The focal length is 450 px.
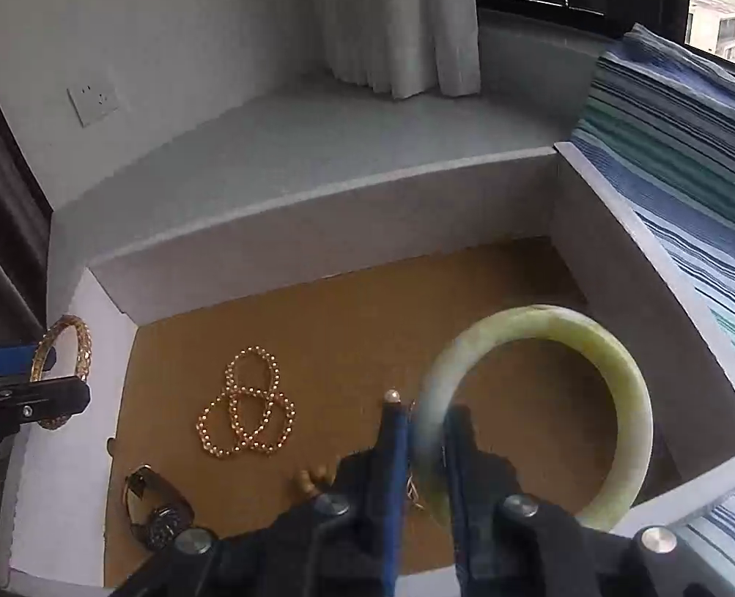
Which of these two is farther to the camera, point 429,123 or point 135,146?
point 135,146

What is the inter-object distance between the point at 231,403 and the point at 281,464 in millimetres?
74

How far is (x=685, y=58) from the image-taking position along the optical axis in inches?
16.00

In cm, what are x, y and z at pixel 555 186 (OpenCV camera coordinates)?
(16.7, -10.1, 37.0)

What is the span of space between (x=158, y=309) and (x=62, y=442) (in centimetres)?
18.0

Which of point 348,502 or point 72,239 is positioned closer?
point 348,502

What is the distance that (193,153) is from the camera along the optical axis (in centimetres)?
73.6

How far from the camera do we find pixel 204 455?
32.9 cm

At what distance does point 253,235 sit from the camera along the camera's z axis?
38.5 cm

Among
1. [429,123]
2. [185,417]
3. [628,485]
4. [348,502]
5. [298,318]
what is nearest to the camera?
[348,502]

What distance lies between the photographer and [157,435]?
1.147ft

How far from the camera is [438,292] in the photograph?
394 millimetres

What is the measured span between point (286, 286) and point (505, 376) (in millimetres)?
225

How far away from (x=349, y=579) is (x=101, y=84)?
0.905 meters

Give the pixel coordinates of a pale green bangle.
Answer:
(605, 364)

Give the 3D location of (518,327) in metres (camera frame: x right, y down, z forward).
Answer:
(0.047, 0.009, 0.136)

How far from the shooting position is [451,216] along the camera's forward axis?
0.396 metres

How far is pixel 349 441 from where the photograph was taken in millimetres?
317
